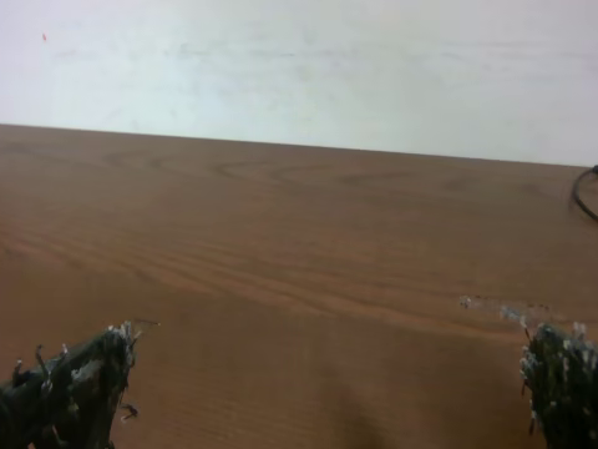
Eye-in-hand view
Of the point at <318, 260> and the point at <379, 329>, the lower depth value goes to the point at <379, 329>.
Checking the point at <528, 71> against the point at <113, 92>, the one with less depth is the point at <528, 71>.
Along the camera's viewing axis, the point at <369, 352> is 0.31 m out.
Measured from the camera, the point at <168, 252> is 0.43 m away.
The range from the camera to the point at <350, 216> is 0.46 m.
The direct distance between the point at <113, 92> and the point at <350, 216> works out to 0.51 m.
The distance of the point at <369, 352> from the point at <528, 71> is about 0.41 m.
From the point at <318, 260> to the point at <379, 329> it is 0.10 m.
